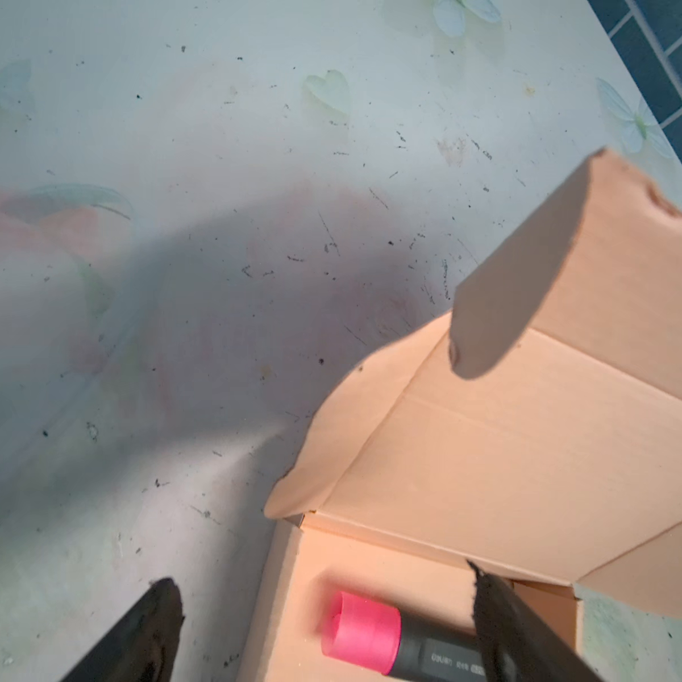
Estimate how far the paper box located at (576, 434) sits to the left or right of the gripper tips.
3.2 in to the right.
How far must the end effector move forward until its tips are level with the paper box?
About 1.6 in, forward only.
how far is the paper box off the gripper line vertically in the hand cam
Should be 0.5 in up.
